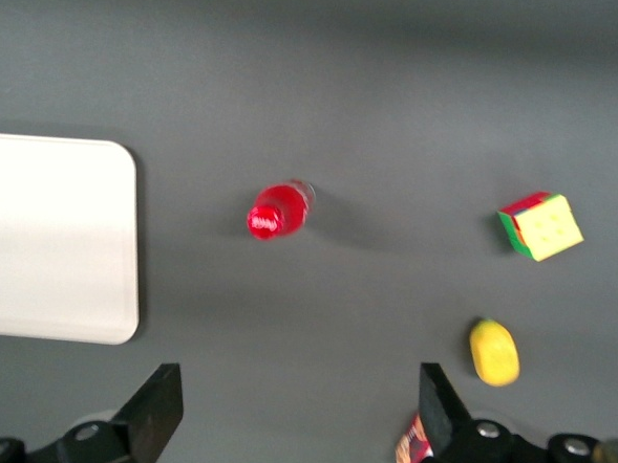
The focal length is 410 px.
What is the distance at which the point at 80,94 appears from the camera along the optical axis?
49.7 cm

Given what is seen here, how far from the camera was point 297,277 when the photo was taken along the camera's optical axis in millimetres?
516

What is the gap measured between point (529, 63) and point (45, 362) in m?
0.729

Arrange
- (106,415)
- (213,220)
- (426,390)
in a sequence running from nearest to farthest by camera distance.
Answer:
(426,390) → (213,220) → (106,415)

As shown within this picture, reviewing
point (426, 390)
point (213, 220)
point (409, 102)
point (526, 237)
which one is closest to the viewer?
point (426, 390)

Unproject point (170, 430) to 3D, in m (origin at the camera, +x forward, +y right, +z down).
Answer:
(0.133, -0.045, 0.065)

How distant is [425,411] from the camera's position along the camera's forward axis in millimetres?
123

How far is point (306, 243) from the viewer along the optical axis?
509 millimetres

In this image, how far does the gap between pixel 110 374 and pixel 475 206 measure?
530 mm

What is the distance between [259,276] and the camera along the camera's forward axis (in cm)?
51.9

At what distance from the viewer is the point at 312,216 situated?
503mm

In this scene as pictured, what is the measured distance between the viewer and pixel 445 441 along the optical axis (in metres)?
0.102

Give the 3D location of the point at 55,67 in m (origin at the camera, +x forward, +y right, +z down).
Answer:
(0.493, -0.306, -0.199)

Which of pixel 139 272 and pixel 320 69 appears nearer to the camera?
pixel 320 69

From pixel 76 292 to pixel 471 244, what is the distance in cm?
51.3

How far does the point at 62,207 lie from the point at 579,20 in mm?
658

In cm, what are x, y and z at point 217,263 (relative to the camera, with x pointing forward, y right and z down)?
(52.1, -11.6, 4.1)

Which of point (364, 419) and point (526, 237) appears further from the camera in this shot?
point (364, 419)

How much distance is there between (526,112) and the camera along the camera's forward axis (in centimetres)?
46.4

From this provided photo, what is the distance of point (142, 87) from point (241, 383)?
399 millimetres

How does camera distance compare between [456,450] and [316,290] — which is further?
[316,290]

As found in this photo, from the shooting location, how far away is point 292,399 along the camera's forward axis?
544 mm

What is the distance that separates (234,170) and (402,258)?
9.27 inches
